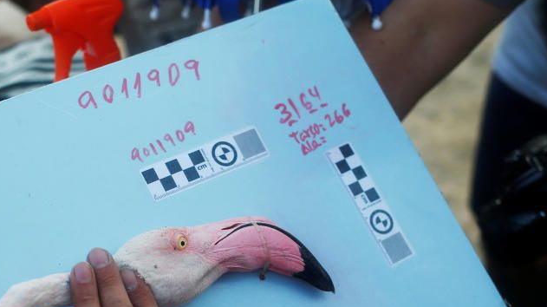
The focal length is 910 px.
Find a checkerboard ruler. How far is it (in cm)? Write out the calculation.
Location: (204, 163)
Edges: (145, 185), (262, 140)
Apparent size = √((262 - 145)² + (185 - 140)²) = 125 px
Real size ≈ 10.2 cm
Distance from the camera = focal length · real size / apparent size = 910 · 10.2 / 125 = 74.3 cm
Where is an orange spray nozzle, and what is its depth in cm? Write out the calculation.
Location: (81, 29)
Edges: (30, 30), (113, 27)
Apparent size = √((113 - 30)² + (30 - 27)²) = 83 px
Real size ≈ 7.8 cm
Distance from the camera = focal length · real size / apparent size = 910 · 7.8 / 83 = 85.5 cm
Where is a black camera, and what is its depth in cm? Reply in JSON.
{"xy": [533, 199], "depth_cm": 86.7}
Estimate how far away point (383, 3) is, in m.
0.868
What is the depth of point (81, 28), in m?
0.848
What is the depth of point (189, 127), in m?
0.747
